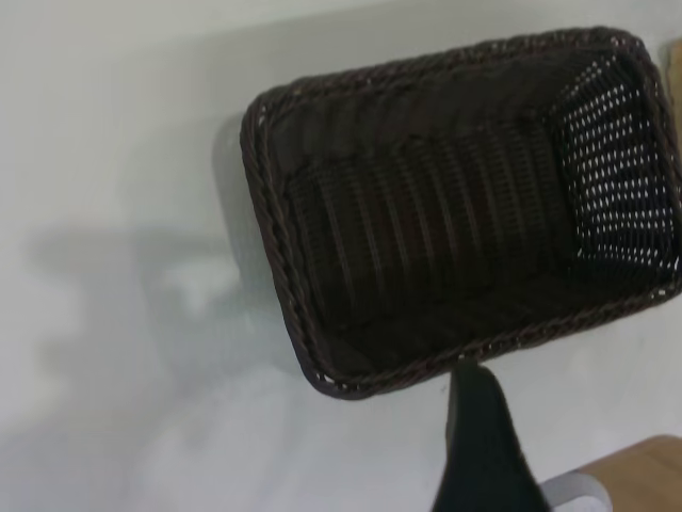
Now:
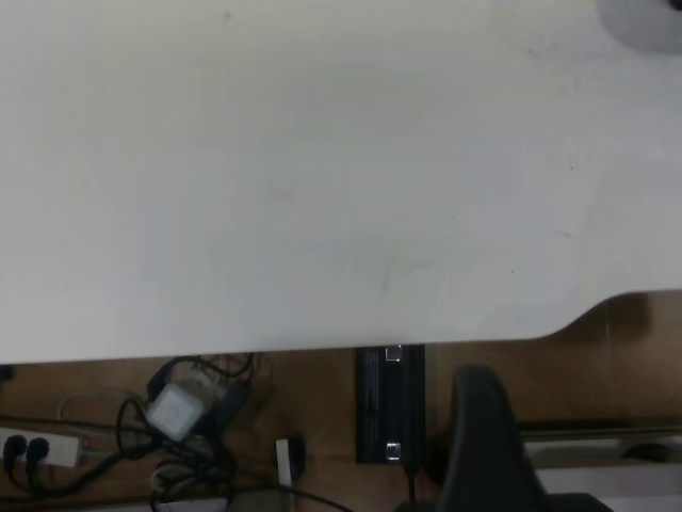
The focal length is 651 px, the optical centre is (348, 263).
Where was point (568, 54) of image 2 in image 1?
[242, 400]
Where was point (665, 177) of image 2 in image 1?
[335, 482]
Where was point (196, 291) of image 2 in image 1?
out of view
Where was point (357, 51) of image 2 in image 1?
[49, 447]
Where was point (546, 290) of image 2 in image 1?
out of view
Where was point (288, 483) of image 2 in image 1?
out of view
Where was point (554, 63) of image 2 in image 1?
[232, 410]
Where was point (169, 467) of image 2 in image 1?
out of view
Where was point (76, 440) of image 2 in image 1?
out of view
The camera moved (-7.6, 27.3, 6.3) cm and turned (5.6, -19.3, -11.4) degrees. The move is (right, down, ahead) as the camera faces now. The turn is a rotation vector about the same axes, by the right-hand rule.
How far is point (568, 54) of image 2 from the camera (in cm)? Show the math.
Match in image 1: (242, 400)
Lens distortion: small
Without the rotation = (242, 400) rotated by (-5.6, 19.3, 11.4) degrees = (430, 465)
Parallax in y = 465 - 54 = 411 px
Pixels from centre = 465 - 263 = 202 px
Depth = (focal length × move down - pixels from centre × move ahead) / parallax = (651 × 27.3 - 202 × 6.3) / 411 = (17772.3 - 1272.6) / 411 = 16499.7 / 411 = 40.1 cm
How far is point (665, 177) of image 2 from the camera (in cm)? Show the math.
Match in image 1: (335, 482)
Lens distortion: small
Without the rotation = (335, 482) rotated by (-5.6, 19.3, 11.4) degrees = (509, 582)
Parallax in y = 582 - 177 = 405 px
Pixels from centre = 582 - 263 = 319 px
Depth = (focal length × move down - pixels from centre × move ahead) / parallax = (651 × 27.3 - 319 × 6.3) / 405 = (17772.3 - 2009.7) / 405 = 15762.6 / 405 = 38.9 cm
